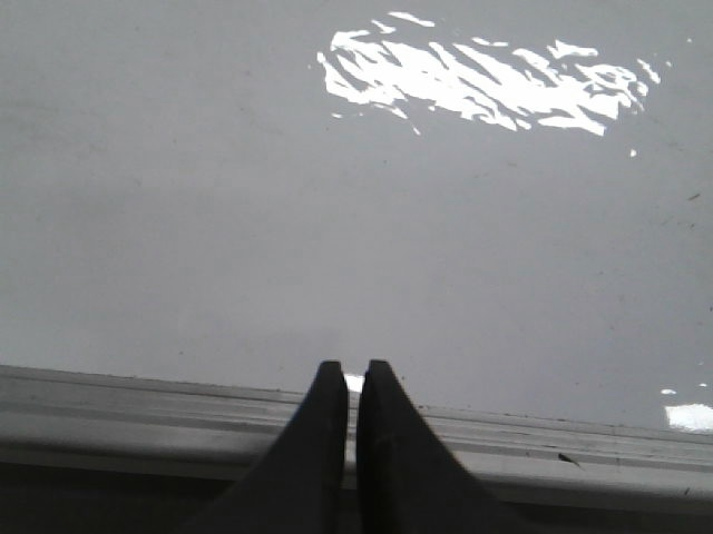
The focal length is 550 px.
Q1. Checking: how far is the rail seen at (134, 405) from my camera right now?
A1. Looks like 14.7 centimetres.

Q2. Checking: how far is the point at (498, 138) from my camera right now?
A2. Looks like 17.9 centimetres.

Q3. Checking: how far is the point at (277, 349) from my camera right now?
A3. Looks like 16.2 centimetres.

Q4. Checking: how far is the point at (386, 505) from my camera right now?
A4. Looks like 6.8 centimetres.

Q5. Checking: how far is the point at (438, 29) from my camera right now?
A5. Looks like 18.0 centimetres.

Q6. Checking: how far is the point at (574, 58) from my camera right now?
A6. Looks like 18.6 centimetres.

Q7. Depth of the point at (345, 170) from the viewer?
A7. Looks like 17.1 centimetres.

